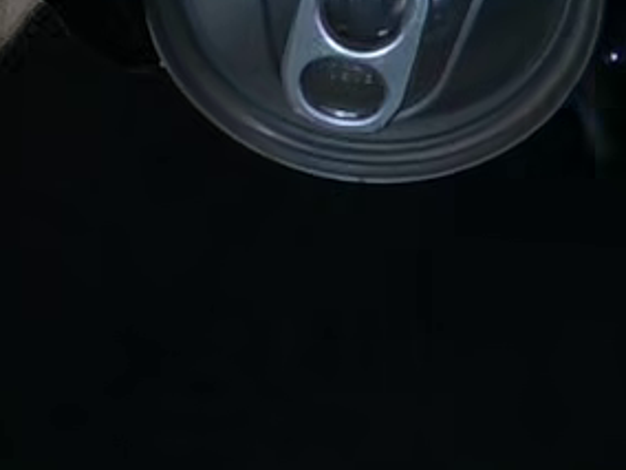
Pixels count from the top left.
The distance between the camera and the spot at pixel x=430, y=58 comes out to 3.8 inches.
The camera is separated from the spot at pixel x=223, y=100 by 4.1 inches.
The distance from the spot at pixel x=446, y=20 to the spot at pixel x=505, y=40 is 0.3 inches.
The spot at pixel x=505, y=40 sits 3.7 inches from the camera.
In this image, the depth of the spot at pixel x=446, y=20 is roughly 3.7 inches.
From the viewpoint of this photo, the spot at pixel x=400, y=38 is 3.5 inches away.
